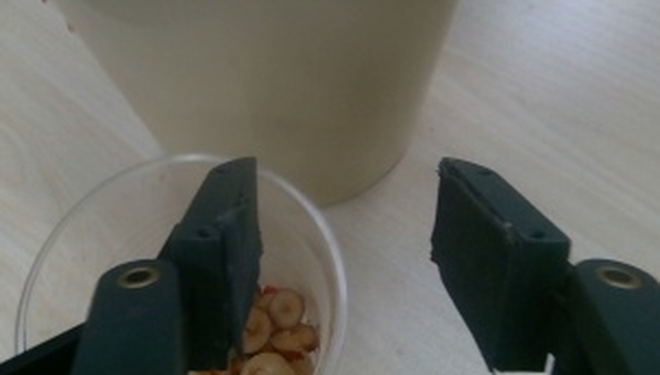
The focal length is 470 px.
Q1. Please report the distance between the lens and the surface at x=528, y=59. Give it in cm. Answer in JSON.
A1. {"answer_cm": 25.3}

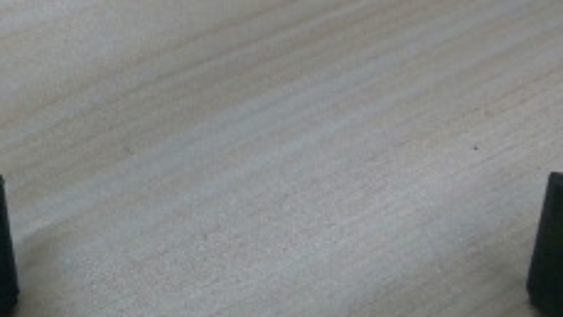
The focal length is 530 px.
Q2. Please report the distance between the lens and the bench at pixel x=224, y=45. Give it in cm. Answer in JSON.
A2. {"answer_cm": 15.5}

